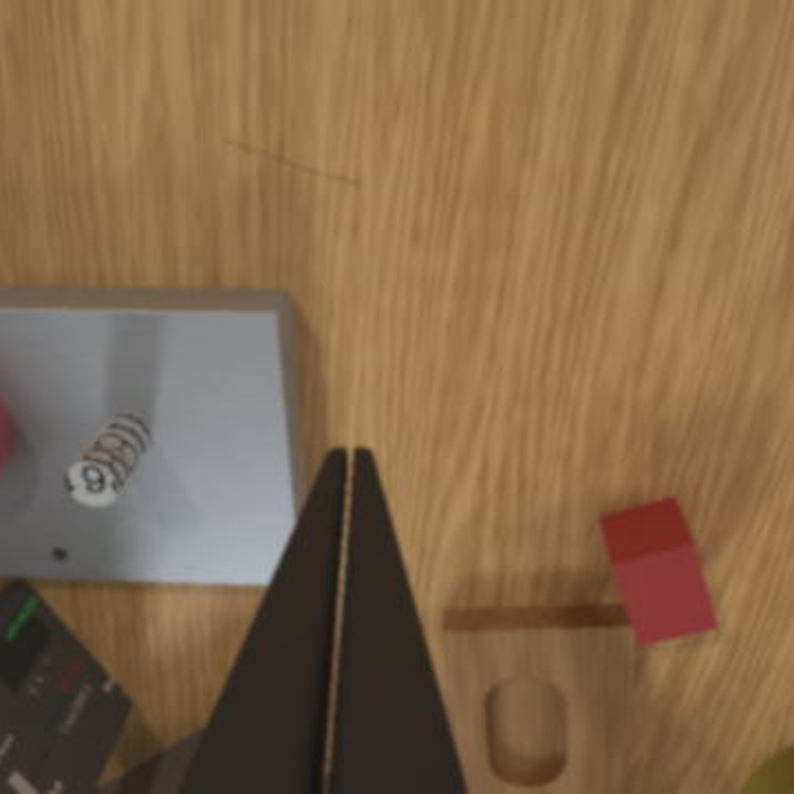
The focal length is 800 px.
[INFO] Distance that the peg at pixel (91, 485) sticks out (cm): 2.7
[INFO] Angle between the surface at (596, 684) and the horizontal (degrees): 0
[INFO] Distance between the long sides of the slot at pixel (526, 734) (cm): 3.1
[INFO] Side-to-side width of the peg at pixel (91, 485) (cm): 1.5
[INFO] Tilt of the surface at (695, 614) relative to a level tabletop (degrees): 0
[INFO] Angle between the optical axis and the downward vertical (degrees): 28
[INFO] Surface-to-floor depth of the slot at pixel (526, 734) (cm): 0.7
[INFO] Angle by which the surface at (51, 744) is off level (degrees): 90
